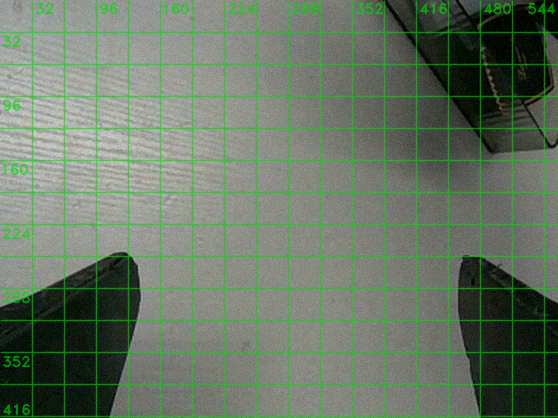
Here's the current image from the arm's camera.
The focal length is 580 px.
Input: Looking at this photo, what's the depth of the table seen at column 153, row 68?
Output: 28.1 cm.
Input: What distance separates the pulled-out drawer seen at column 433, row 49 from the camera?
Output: 35.1 cm.
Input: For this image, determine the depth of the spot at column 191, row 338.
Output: 28.4 cm.
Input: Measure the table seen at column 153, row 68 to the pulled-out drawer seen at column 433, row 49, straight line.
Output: 17.4 cm.
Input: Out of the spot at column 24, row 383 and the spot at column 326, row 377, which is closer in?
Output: The spot at column 24, row 383.
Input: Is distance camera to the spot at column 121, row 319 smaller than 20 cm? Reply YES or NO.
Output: YES.
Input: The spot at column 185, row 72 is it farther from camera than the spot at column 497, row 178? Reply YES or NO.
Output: NO.
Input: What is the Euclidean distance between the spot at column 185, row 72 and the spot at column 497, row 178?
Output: 22.8 cm.
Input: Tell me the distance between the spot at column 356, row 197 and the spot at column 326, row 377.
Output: 10.3 cm.
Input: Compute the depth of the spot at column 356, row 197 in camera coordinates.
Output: 33.4 cm.
